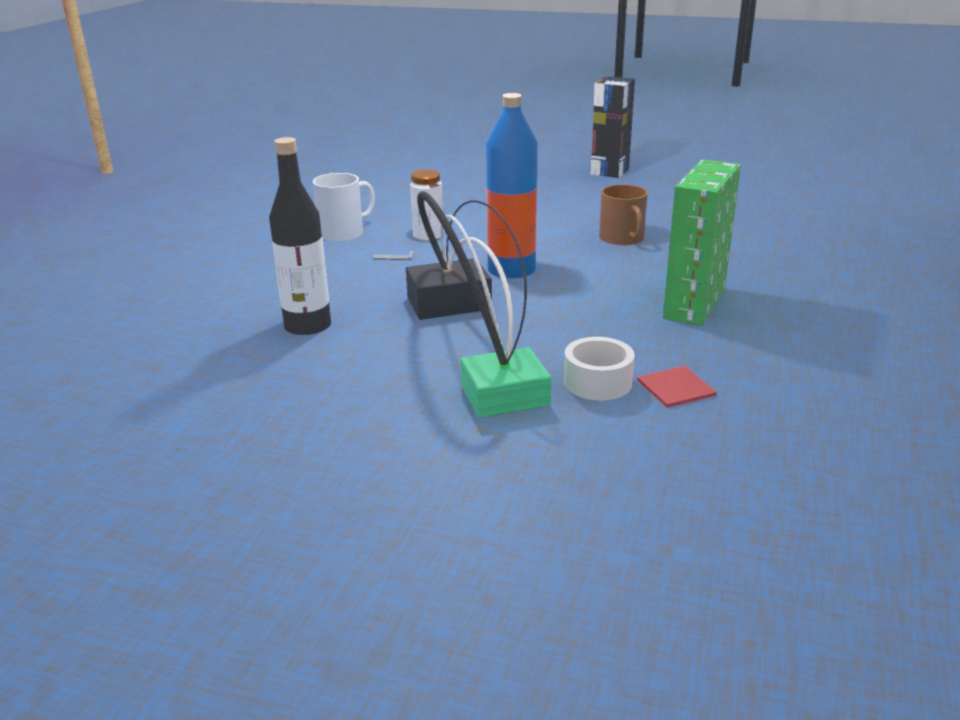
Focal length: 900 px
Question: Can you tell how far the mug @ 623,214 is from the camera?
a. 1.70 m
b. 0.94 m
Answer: a

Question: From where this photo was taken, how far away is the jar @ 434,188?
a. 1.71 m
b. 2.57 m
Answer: a

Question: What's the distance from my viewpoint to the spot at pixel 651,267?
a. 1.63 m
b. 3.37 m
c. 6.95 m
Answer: a

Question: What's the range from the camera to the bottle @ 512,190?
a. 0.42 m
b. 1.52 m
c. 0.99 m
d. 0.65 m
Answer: b

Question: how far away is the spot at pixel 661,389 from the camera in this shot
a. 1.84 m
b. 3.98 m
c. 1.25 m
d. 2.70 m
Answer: c

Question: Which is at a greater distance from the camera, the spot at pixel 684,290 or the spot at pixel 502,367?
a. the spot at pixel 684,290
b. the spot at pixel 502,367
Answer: a

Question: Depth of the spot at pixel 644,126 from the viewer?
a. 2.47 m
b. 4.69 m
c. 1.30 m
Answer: a

